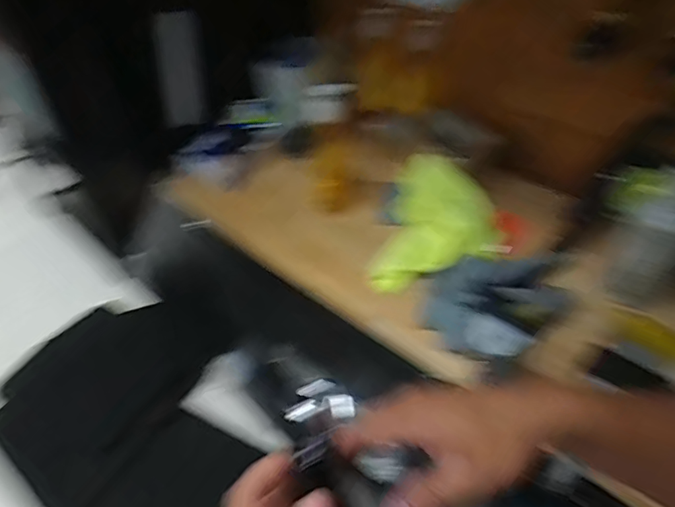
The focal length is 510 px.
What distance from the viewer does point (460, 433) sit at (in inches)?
13.02

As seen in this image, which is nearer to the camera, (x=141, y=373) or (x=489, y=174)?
(x=489, y=174)

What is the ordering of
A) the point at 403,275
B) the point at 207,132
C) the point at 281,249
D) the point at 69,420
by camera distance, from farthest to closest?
the point at 69,420, the point at 207,132, the point at 281,249, the point at 403,275

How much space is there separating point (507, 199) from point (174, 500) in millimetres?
1559

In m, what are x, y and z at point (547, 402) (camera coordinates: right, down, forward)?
(0.136, 0.096, 0.347)

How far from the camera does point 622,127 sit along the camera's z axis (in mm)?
846

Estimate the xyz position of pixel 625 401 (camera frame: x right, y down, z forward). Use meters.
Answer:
(0.196, 0.100, 0.368)

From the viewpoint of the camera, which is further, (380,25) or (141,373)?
(141,373)

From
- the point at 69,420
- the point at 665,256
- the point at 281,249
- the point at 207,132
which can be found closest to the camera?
the point at 665,256

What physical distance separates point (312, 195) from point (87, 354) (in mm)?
1173

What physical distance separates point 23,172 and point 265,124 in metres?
1.83

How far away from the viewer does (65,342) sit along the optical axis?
1.65m

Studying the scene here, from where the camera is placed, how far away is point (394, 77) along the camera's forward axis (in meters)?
1.05

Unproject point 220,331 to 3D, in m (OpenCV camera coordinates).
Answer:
(-0.411, 0.273, 1.786)

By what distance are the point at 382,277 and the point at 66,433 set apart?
141.7 cm

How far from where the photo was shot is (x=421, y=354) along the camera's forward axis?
74.7cm

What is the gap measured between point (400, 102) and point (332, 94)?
322mm

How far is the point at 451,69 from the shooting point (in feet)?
3.02

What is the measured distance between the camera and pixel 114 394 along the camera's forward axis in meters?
1.74

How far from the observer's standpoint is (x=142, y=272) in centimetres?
165.3

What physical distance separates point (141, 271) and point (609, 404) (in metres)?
1.54

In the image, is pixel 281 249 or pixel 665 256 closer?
pixel 665 256

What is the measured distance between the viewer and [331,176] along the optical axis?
0.96m
